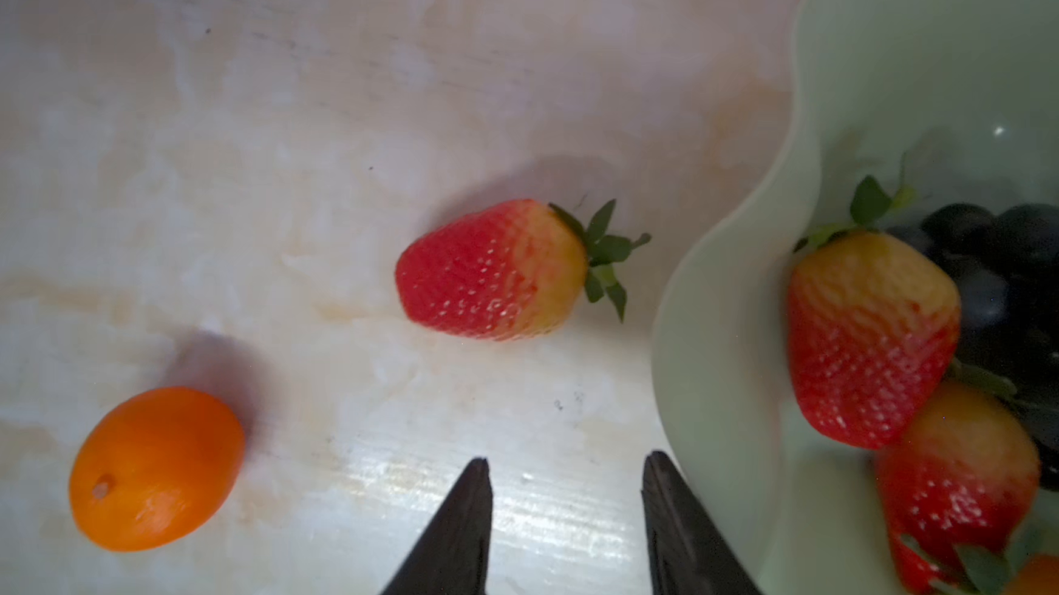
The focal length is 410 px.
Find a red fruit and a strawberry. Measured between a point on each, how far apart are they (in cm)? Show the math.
Red fruit: pixel (872, 298), depth ≈ 10.9 cm
Strawberry: pixel (492, 278), depth ≈ 11.4 cm
Gap across the image ≈ 10.2 cm
Depth gap = 11.4 - 10.9 = 0.5 cm
Straight-line distance = √(gap across the image² + depth gap²) = √(10.2² + 0.5²) = 10.2 cm
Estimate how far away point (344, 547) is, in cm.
14.7
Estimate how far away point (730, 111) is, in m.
0.142
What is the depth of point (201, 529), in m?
0.148
